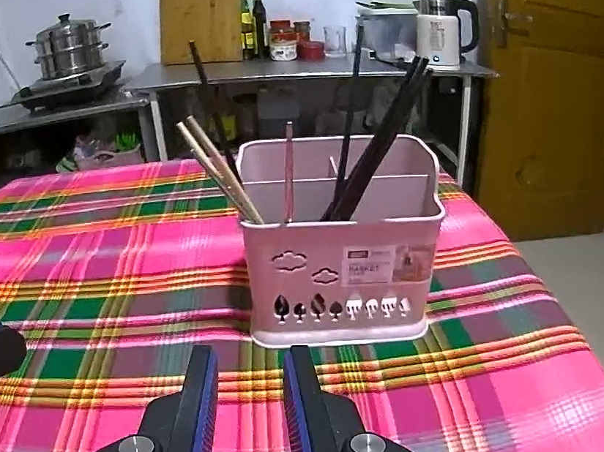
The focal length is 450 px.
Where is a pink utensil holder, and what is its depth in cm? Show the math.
Location: (323, 283)
Endpoints: (245, 245), (438, 234)
Apparent size = √((438 - 245)² + (245 - 234)²) = 193 px
Physical size ≈ 13.9 cm
Distance = focal length × physical size / apparent size = 450 × 13.9 / 193 = 32.4 cm
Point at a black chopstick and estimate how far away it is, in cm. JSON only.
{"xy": [397, 115], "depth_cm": 24.7}
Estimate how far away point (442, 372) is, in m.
0.312
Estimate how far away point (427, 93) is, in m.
1.602
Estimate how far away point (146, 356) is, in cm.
36.2
